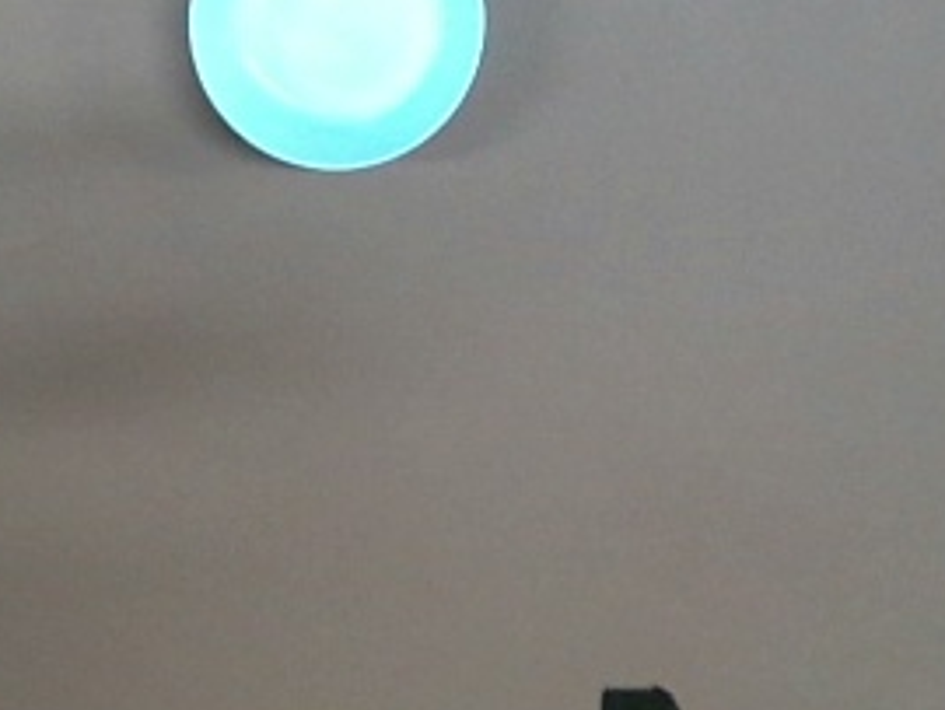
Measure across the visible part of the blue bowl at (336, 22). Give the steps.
Actual size ~ 12.4 cm
Edges: (190, 22), (484, 22)
Apparent size = 484 - 190 = 294 px
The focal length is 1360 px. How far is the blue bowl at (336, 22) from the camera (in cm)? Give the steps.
Depth = focal length * actual size / apparent size = 1360 * 12.4 / 294 = 57.4 cm
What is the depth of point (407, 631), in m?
0.66
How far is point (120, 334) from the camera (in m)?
0.63
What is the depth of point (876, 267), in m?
0.61
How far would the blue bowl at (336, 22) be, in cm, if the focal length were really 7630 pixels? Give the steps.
Depth = focal length * actual size / apparent size = 7630 * 12.4 / 294 = 321.8 cm
